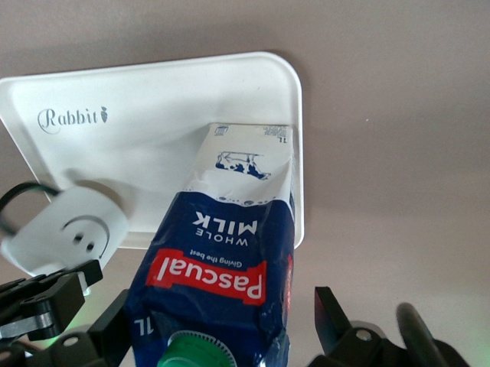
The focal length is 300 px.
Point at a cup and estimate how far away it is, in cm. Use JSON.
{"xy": [77, 230], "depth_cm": 30.4}
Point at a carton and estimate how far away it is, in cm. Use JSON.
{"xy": [230, 230], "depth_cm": 16.1}
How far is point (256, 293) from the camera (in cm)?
12.9
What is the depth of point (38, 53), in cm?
27.4
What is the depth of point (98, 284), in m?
0.471
